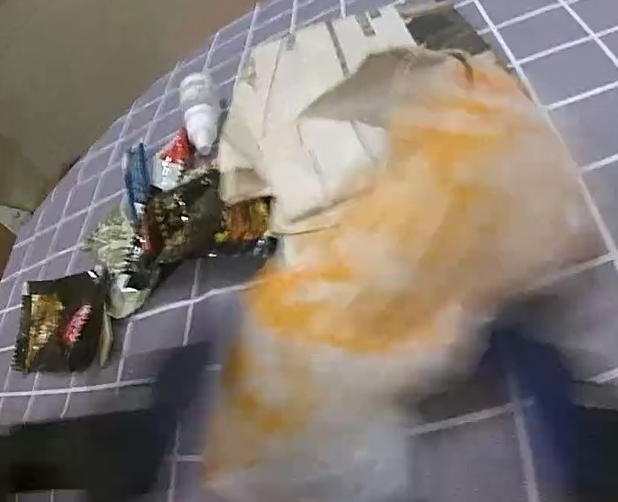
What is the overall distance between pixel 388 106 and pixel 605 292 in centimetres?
9.3

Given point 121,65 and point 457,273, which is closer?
point 457,273

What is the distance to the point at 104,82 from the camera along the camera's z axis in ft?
3.48

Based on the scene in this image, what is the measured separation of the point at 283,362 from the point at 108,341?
0.419 feet

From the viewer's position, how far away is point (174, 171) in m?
0.23

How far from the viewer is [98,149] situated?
0.35 m

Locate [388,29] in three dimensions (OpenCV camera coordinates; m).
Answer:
(0.036, -0.104, 0.203)

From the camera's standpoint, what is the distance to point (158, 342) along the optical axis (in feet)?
0.61

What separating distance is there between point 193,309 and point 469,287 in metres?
0.12

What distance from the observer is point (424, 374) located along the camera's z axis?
0.10 m

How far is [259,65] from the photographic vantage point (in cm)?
21.3

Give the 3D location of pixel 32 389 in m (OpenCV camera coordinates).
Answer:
(-0.149, 0.079, 0.216)

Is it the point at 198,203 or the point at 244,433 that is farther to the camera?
the point at 198,203

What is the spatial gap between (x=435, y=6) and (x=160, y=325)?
0.655 feet

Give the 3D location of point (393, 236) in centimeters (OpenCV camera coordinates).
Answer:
(1.8, -0.3, 10.1)

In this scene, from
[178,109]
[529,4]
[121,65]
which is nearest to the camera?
[529,4]

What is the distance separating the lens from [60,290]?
0.762ft

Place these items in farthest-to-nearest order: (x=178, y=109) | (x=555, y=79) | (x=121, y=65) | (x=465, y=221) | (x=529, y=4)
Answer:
(x=121, y=65) → (x=178, y=109) → (x=529, y=4) → (x=555, y=79) → (x=465, y=221)

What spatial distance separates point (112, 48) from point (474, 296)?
1137 mm

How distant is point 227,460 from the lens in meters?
0.11

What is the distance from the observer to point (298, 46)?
0.21 m

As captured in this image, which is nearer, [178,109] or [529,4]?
[529,4]
